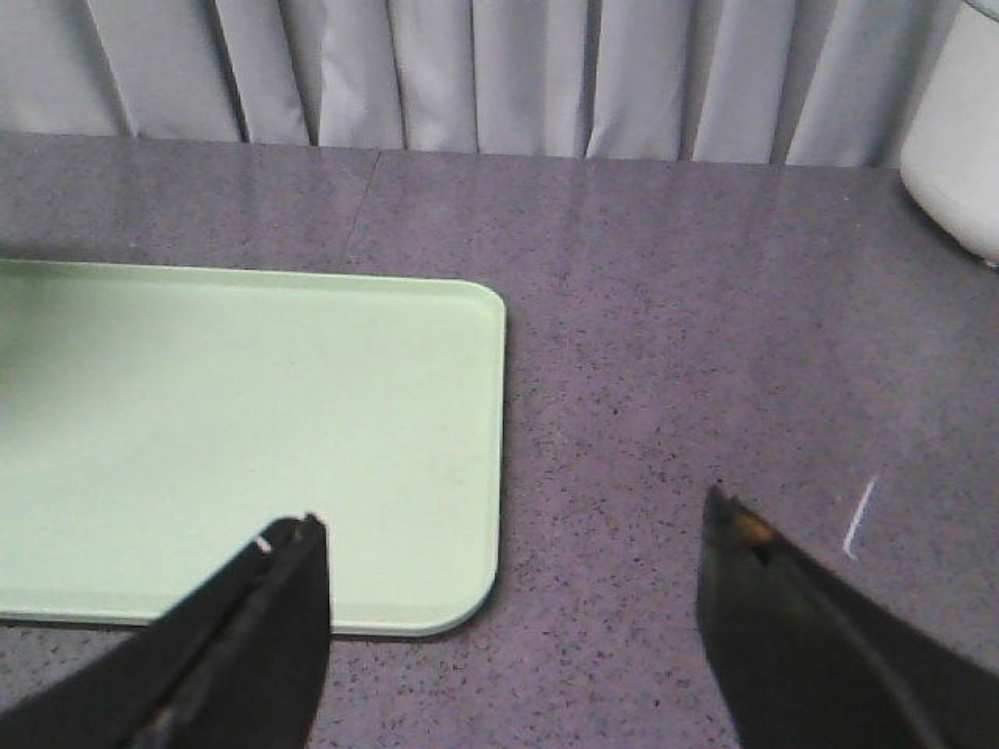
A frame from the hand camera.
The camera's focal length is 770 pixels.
Looking at the image, is the tray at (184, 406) situated on the gripper's left or right?
Left for the tray.

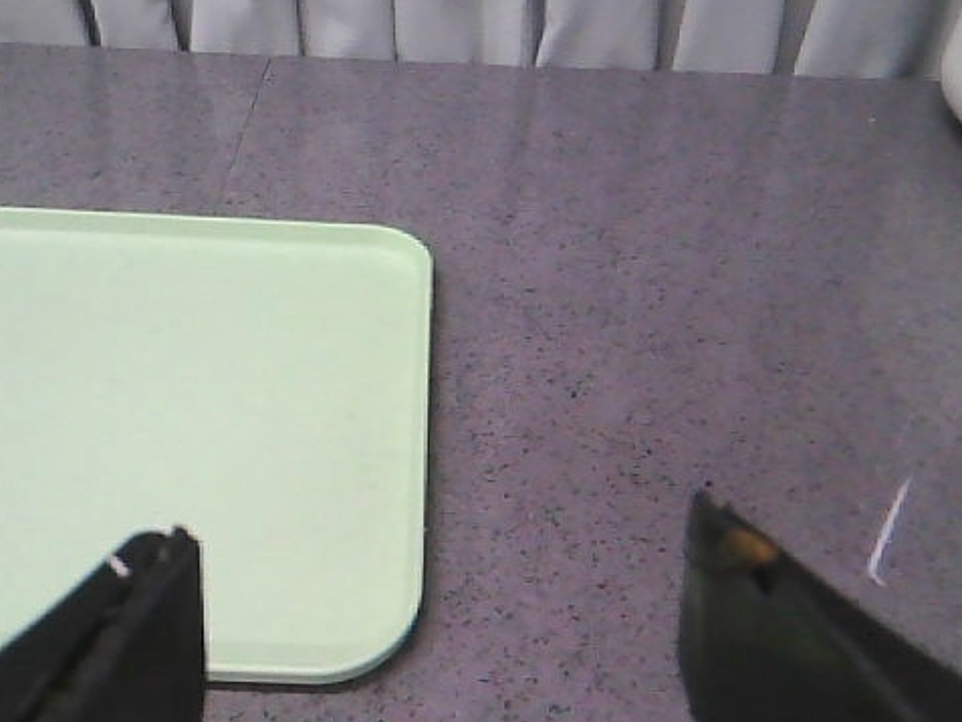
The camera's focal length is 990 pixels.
Looking at the image, is the tray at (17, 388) situated on the gripper's left or right?
Left for the tray.

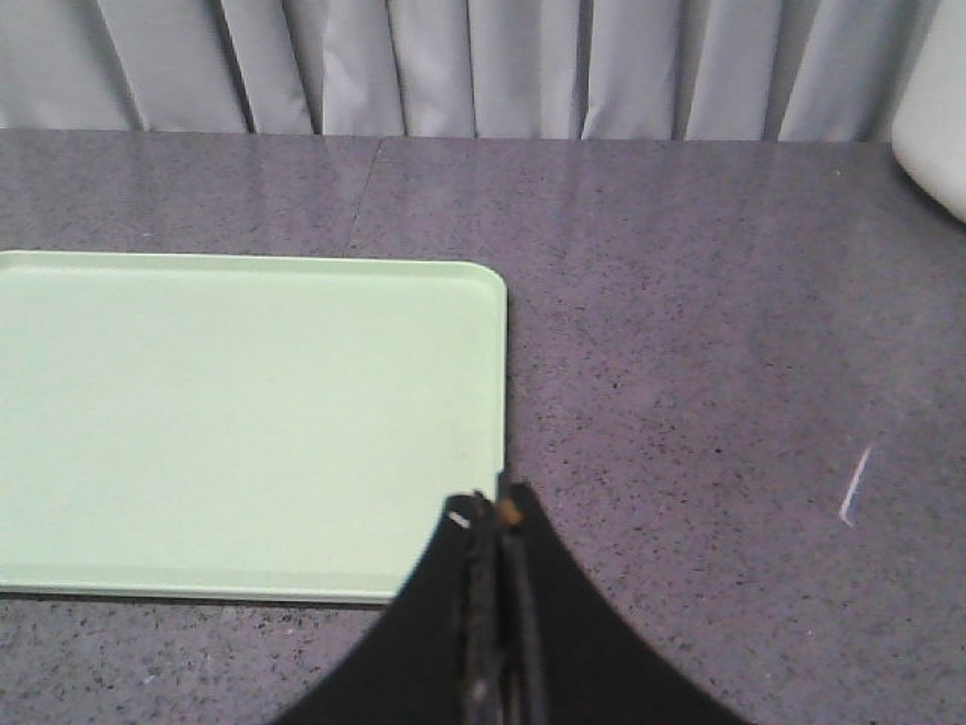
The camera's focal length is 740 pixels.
Looking at the image, is the tray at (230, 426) situated on the gripper's left or right?
Left for the tray.

